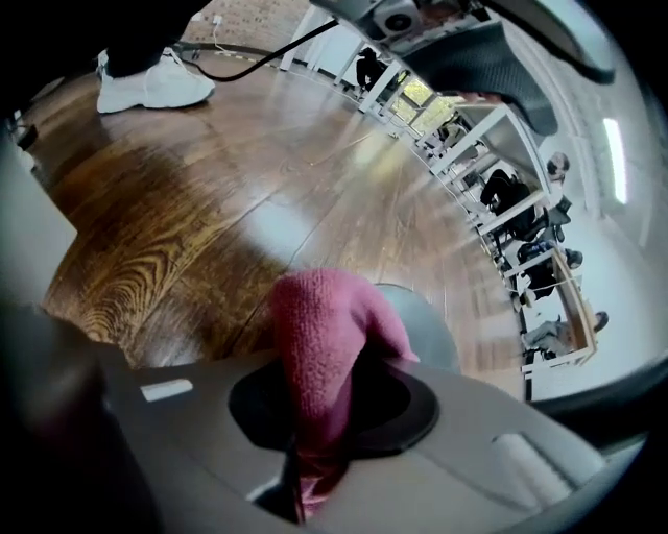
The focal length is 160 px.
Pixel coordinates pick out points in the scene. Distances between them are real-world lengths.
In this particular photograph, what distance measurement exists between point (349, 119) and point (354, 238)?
0.63 metres

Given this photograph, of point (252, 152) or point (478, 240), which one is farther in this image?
point (478, 240)

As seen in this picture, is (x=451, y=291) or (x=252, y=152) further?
(x=451, y=291)

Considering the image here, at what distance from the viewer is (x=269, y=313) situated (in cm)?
11.5

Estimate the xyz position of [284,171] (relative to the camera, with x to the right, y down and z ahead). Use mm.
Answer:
(-68, -123, 192)

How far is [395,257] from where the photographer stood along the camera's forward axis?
23.1cm

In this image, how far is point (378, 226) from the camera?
0.24m

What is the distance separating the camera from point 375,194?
28.9 centimetres

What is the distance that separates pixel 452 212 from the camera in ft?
2.21

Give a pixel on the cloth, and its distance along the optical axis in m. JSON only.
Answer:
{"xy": [321, 349], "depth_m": 0.071}

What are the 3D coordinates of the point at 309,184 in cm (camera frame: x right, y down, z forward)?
(-3.5, -10.9, 20.6)

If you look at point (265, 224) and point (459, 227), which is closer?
point (265, 224)

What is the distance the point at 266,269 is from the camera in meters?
0.13

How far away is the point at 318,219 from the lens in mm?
185

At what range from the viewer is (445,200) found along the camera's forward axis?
27.72 inches

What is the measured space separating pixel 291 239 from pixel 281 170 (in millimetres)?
112

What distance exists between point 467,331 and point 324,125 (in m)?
0.61

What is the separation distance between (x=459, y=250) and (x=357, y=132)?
534mm
